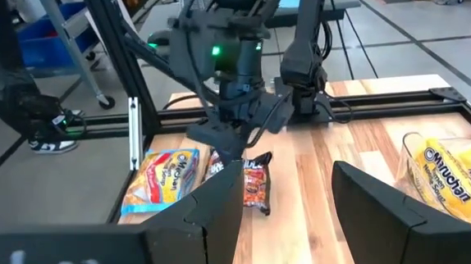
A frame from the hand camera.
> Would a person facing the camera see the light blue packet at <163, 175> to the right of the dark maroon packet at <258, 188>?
yes
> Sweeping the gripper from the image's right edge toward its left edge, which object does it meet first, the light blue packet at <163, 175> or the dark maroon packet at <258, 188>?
the dark maroon packet
